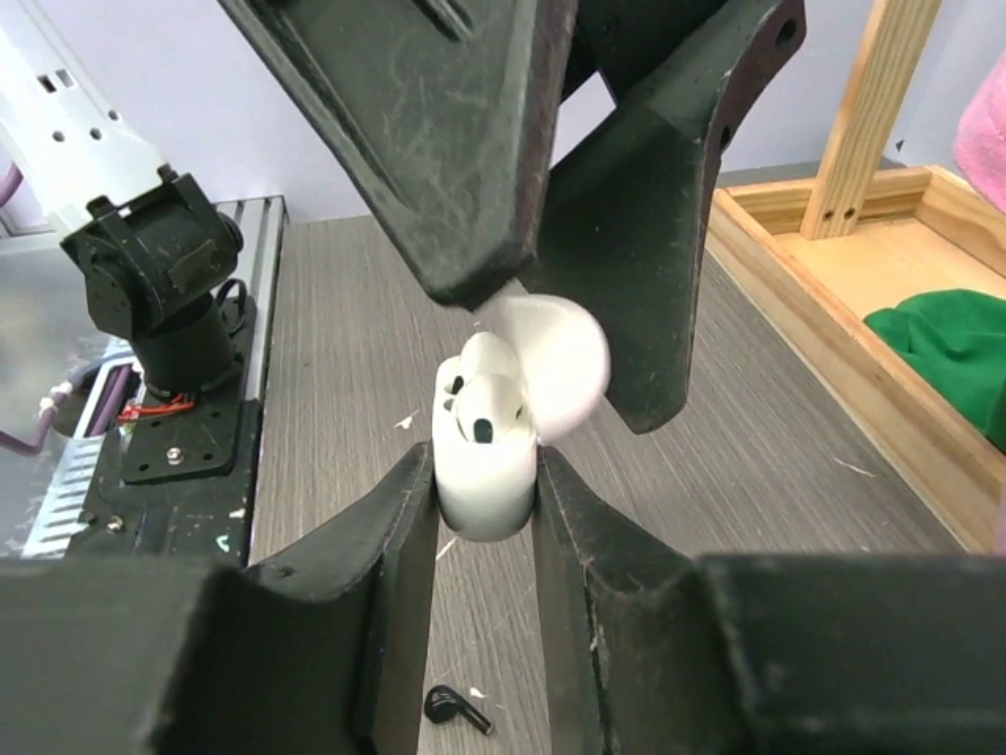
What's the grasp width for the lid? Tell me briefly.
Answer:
The lid has a width of 1.8 centimetres.
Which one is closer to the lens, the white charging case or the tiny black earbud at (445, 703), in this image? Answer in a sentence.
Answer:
Of the white charging case and the tiny black earbud at (445, 703), the lower depth value goes to the white charging case.
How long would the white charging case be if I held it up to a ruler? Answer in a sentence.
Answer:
The overall length of the white charging case works out to 5.0 centimetres.
